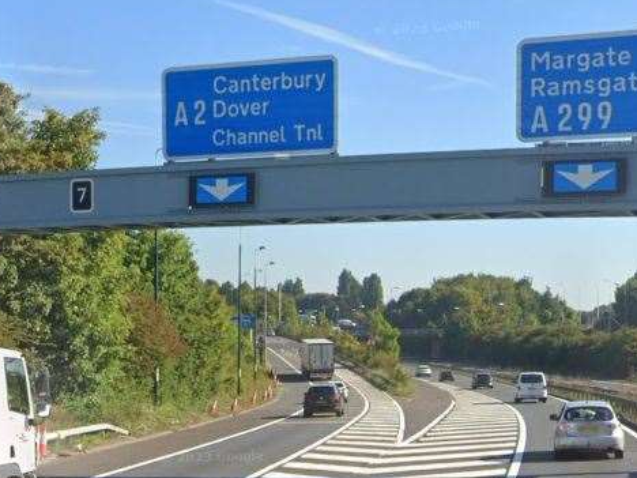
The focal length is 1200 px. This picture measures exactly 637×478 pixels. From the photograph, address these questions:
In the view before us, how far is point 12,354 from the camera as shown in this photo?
1366 cm

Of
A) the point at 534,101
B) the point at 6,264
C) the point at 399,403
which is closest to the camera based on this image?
the point at 534,101

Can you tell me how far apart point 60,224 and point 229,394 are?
40364mm

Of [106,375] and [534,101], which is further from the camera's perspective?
[106,375]

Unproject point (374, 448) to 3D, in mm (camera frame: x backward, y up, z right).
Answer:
(-29960, -5271, 1419)

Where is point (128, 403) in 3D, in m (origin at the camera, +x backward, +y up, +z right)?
(-40.37, -5.51, -6.33)

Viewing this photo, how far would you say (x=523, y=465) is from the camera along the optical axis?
24.4 metres

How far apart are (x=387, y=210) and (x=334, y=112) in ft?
7.06

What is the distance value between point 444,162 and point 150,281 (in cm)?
3603

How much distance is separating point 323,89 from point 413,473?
7396 mm

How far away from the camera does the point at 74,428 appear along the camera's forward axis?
101 feet

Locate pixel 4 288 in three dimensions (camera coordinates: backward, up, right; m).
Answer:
(-36.82, -1.49, -9.46)

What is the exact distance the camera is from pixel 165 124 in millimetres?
23378

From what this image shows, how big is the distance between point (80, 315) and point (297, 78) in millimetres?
18613

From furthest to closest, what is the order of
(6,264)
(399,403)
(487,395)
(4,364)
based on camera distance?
(487,395) > (399,403) > (6,264) > (4,364)

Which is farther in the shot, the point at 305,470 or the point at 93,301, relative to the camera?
the point at 93,301

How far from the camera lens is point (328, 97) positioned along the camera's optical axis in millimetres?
22206

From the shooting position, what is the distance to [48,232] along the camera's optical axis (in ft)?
84.3

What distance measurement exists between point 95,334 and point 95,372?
1.27m

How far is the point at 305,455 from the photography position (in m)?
27.8

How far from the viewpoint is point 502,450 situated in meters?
28.8

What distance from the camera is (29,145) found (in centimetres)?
3728

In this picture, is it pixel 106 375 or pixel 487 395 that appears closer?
pixel 106 375
